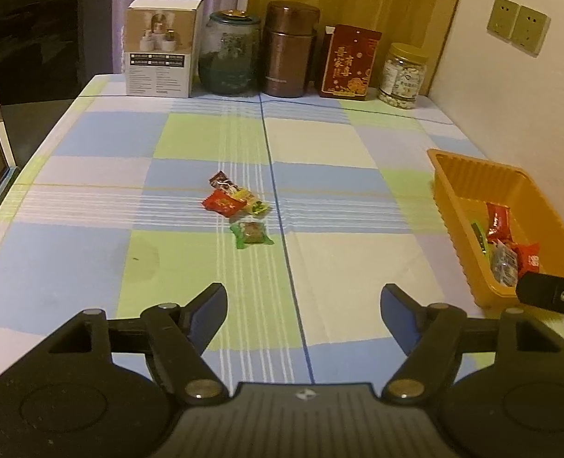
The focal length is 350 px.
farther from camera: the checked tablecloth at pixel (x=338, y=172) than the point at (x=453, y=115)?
no
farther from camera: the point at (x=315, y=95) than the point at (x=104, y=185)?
yes
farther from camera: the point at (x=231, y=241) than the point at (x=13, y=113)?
no
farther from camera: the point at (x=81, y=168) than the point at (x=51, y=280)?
yes
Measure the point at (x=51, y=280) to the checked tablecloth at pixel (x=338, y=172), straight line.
around 42.3 centimeters
